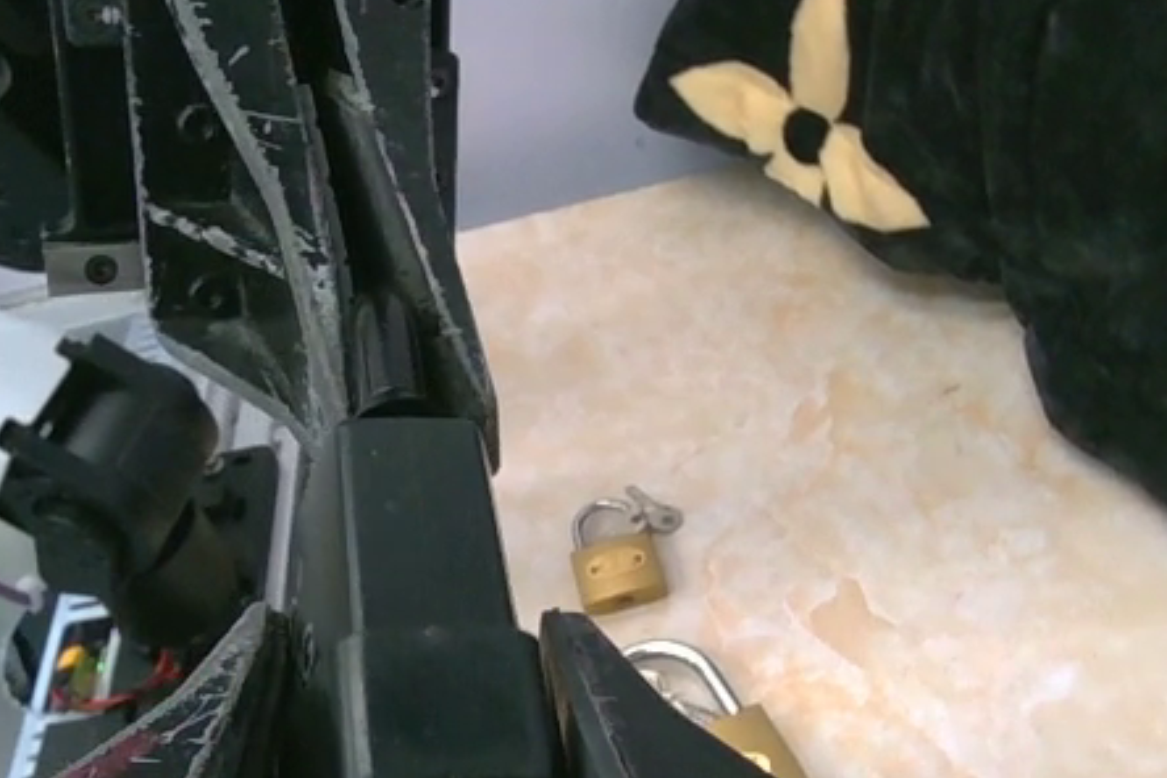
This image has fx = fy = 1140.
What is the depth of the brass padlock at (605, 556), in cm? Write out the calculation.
Physical size ≈ 3.7 cm
Opposite edges: (574, 564), (656, 543)
Size in the image = √((656 − 574)² + (564 − 543)²) = 85 px
Distance from the camera = focal length × physical size / size in the image = 1140 × 3.7 / 85 = 49.6 cm
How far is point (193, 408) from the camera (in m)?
0.483
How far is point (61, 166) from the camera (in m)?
0.299
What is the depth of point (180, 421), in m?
0.475
